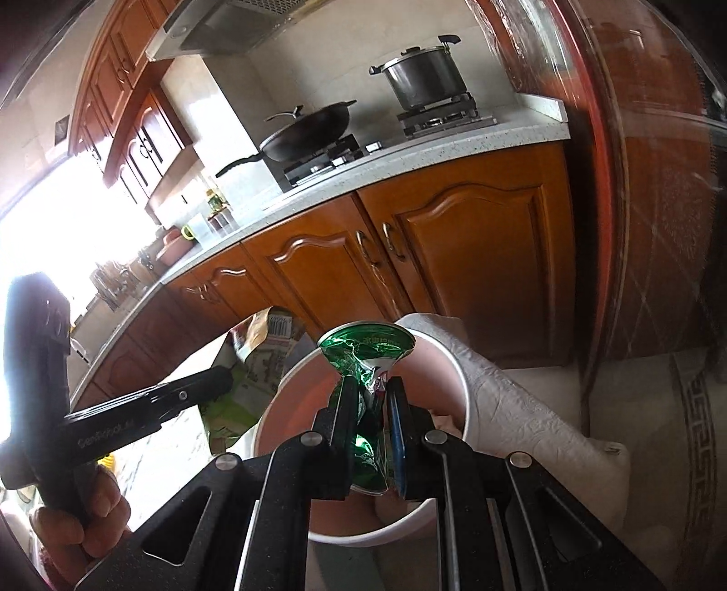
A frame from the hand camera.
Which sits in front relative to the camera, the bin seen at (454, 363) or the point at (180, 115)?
The bin seen at (454, 363)
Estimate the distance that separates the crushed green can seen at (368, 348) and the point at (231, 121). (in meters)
1.143m
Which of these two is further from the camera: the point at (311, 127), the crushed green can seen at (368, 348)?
The point at (311, 127)
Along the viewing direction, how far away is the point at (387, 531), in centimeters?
12.7cm
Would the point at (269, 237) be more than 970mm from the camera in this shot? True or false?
False
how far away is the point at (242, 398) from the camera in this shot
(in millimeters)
164mm
